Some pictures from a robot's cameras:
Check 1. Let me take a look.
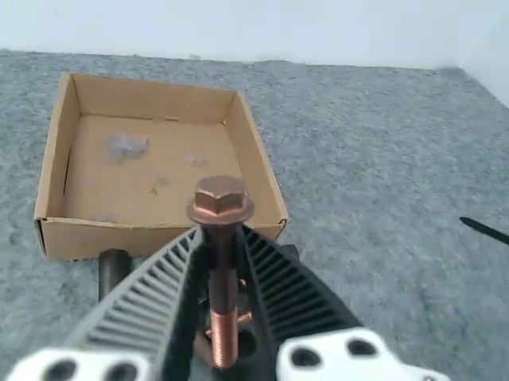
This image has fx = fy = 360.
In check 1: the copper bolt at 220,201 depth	11 centimeters
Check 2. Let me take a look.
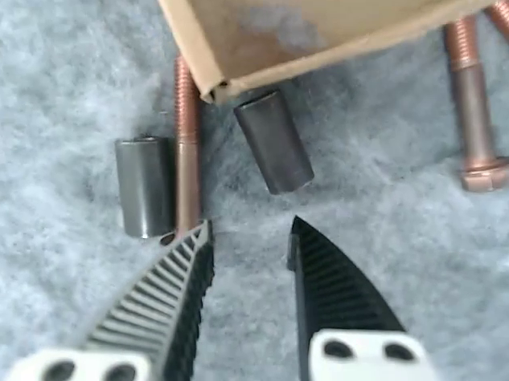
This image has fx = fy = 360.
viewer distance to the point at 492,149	12 centimeters
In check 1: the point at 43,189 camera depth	20 centimeters
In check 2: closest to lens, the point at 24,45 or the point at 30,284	The point at 24,45
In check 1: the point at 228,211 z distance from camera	11 centimeters
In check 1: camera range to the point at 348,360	7 centimeters
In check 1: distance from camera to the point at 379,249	26 centimeters
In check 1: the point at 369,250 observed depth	26 centimeters
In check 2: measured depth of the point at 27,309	15 centimeters
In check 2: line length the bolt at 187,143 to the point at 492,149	10 centimeters
